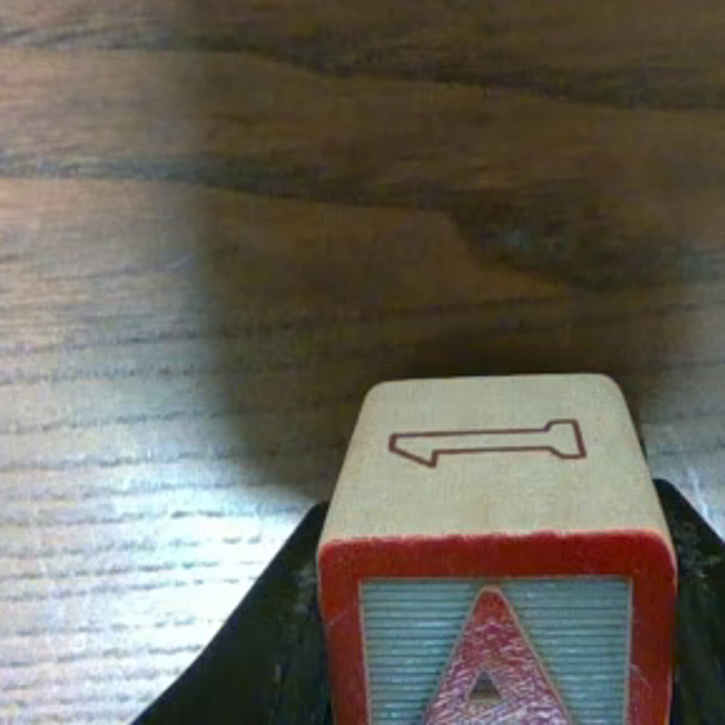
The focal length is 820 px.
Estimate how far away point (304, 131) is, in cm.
9.3
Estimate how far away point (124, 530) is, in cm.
10.5
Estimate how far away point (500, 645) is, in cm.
7.0
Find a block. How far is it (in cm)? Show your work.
Pixel: (492, 548)
Opposite edges: (319, 549), (671, 549)
Span in pixels = 671 - 319 = 352 px
True span ≈ 3.0 cm
Distance = focal length × true span / span in pixels = 820 × 3.0 / 352 = 7.0 cm
